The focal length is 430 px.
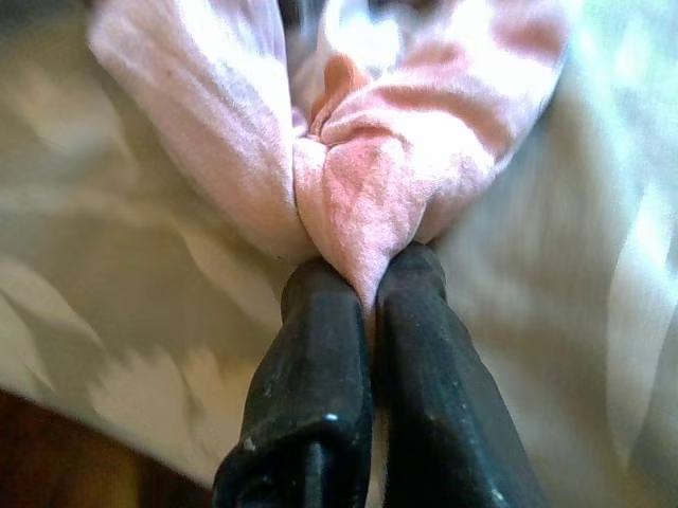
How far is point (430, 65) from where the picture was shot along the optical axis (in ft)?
0.322

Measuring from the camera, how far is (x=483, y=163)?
95 millimetres

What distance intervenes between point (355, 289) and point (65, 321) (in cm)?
9.1

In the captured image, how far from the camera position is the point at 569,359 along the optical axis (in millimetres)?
91

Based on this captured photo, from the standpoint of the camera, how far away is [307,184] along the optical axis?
8.9 cm

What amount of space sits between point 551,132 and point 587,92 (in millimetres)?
15

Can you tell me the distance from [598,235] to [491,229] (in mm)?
24

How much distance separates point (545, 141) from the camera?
0.327 feet

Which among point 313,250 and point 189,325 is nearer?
point 313,250

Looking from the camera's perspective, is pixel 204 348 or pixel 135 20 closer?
pixel 135 20

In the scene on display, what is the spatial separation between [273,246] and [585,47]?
9.0 centimetres

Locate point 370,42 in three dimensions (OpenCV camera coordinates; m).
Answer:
(0.008, -0.052, 0.106)

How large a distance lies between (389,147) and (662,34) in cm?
9.0

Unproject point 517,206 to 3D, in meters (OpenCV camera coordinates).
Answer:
(0.041, -0.011, 0.097)

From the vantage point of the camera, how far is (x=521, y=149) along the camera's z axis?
3.93 inches

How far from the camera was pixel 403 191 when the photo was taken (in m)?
0.084

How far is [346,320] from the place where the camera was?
0.065 metres

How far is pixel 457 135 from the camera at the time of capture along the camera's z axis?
93mm

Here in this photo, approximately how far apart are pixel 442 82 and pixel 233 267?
63 mm

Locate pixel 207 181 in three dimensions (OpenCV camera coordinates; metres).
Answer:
(-0.029, -0.016, 0.095)

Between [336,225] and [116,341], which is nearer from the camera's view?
[336,225]
